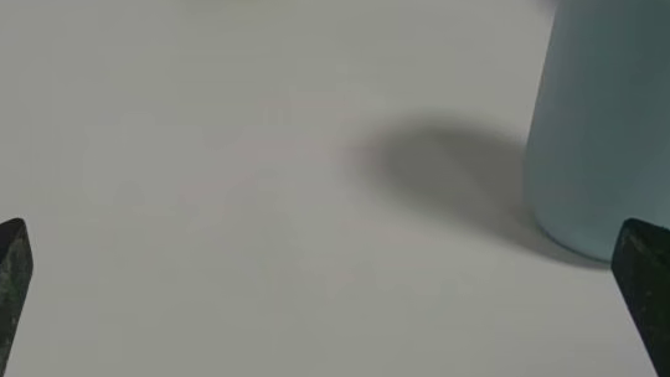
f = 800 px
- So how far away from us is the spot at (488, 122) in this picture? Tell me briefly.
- The spot at (488, 122) appears at a camera distance of 37.0 cm.
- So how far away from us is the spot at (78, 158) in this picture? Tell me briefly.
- The spot at (78, 158) appears at a camera distance of 33.1 cm.
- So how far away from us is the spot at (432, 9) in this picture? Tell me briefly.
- The spot at (432, 9) appears at a camera distance of 46.6 cm.
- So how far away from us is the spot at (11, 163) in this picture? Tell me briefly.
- The spot at (11, 163) appears at a camera distance of 32.5 cm.
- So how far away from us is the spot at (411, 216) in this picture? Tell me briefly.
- The spot at (411, 216) appears at a camera distance of 31.1 cm.
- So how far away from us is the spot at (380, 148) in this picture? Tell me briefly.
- The spot at (380, 148) appears at a camera distance of 34.9 cm.
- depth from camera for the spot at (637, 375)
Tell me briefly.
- The distance between the lens and the spot at (637, 375) is 25.0 cm.
